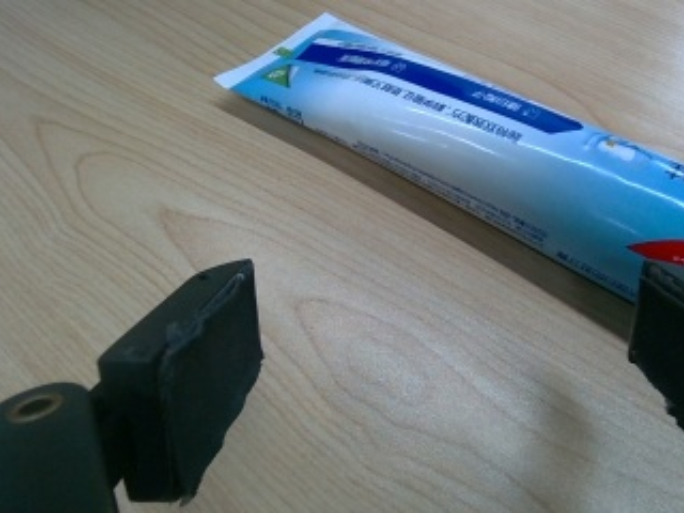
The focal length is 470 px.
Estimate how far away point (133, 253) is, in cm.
14.1
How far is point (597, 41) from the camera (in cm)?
20.2
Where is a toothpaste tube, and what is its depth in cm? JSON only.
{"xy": [597, 199], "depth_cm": 11.7}
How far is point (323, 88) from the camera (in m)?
0.15
